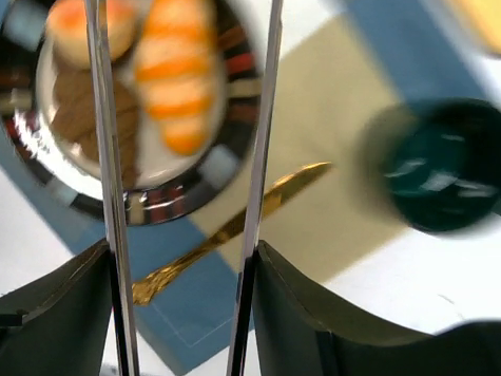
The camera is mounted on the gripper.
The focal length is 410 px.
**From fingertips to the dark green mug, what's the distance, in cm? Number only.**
25.7

